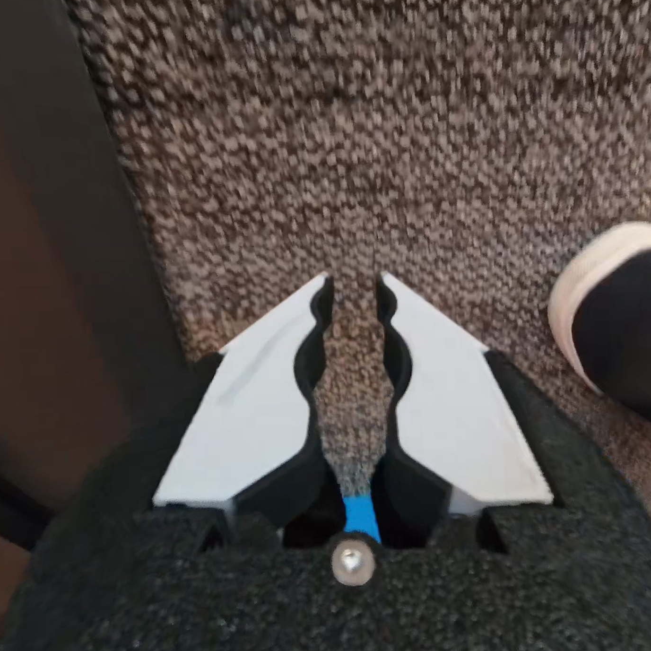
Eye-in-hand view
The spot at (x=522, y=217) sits 230 millimeters from the camera.
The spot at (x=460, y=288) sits 257 millimeters from the camera.
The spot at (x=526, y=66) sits 186 millimeters from the camera.
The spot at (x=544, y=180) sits 218 millimeters from the camera.
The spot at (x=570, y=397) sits 323 millimeters from the camera.
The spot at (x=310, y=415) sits 79 millimeters from the camera.
